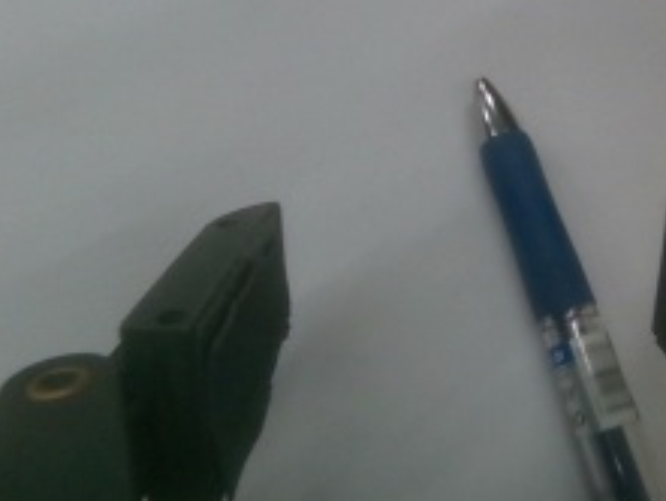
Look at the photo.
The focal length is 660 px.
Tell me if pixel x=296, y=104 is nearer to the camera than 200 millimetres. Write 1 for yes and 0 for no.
1
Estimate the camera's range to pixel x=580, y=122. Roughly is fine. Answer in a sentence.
Relative to the camera, pixel x=580, y=122 sits at a depth of 144 millimetres.
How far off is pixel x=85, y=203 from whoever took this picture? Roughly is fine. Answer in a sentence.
The camera sees pixel x=85, y=203 at a depth of 135 millimetres.
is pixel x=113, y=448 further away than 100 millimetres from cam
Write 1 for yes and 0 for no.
0
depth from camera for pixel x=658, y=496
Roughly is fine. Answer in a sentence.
By my estimate, pixel x=658, y=496 is 105 millimetres from the camera.
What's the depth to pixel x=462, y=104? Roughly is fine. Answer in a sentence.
In this image, the depth of pixel x=462, y=104 is roughly 145 millimetres.
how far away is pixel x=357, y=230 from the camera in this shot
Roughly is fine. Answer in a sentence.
Pixel x=357, y=230 has a depth from the camera of 133 millimetres.
